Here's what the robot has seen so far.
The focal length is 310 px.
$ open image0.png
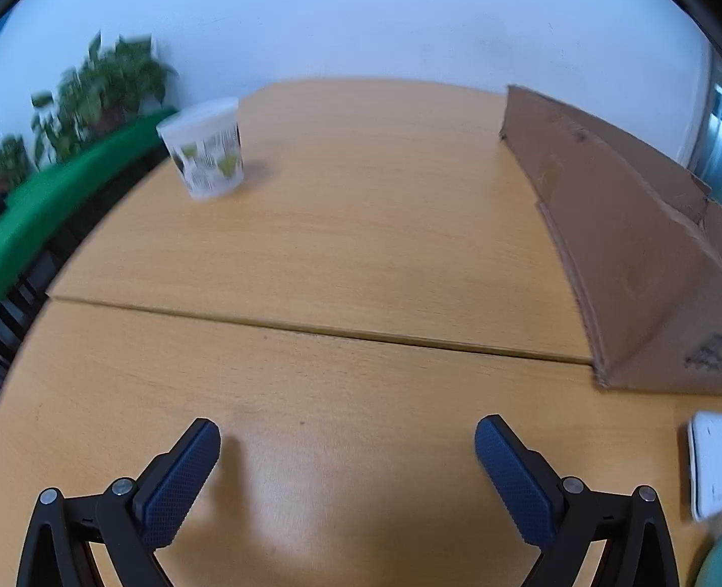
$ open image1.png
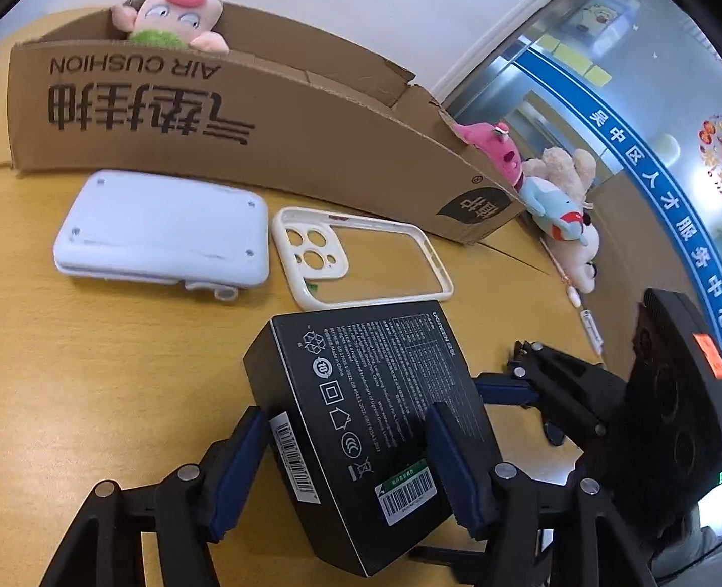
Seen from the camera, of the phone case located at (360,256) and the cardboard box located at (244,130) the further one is the phone case.
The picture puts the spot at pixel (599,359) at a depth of 564 millimetres.
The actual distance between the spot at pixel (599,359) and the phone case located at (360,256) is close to 688 millimetres.
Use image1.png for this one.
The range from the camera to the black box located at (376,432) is 104 millimetres.
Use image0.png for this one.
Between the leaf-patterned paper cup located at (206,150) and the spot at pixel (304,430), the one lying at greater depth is the leaf-patterned paper cup located at (206,150).
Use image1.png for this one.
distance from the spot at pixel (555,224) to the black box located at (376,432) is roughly 588 millimetres
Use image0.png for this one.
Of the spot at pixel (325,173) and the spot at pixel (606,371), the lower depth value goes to the spot at pixel (606,371).
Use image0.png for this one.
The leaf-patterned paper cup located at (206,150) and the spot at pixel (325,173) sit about 96 millimetres from each other.
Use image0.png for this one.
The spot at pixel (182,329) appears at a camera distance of 133 millimetres.
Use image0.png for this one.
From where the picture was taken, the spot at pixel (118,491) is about 48 millimetres away.
